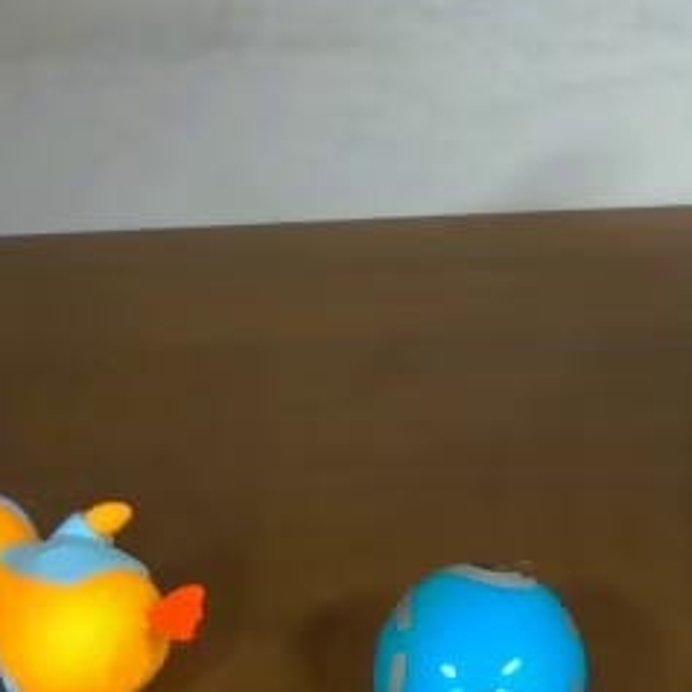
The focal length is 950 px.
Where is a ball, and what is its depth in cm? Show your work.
Location: (477, 643)
Endpoints: (375, 675), (585, 675)
Span in the image = 585 - 375 = 210 px
Real span ≈ 5.6 cm
Depth = focal length × real span / span in the image = 950 × 5.6 / 210 = 25.3 cm
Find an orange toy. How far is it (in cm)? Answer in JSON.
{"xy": [62, 600], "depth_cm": 27.2}
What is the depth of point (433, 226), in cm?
61.0
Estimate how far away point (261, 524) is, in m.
0.37
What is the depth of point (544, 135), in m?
0.60
